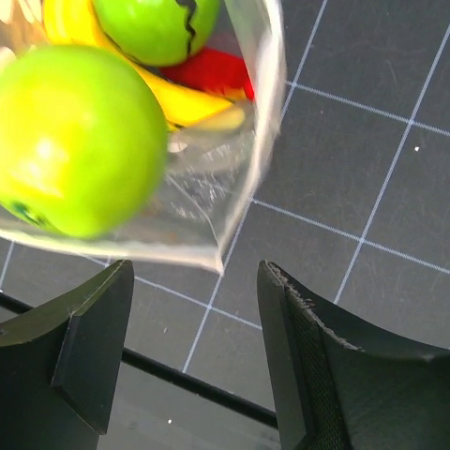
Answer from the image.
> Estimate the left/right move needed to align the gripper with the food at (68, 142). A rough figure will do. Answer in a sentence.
In the left-right direction, the food at (68, 142) is displaced from the claw by 4 cm to the left.
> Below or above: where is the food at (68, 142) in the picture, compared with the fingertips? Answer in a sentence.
The food at (68, 142) appears above the fingertips in the picture.
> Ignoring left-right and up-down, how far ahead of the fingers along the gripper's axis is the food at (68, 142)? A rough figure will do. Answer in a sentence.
In the gripper's forward direction, the gap from the tips to the food at (68, 142) measures 2 cm.
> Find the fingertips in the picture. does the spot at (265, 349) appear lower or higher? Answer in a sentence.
In the picture, the spot at (265, 349) appears lower than the fingertips.
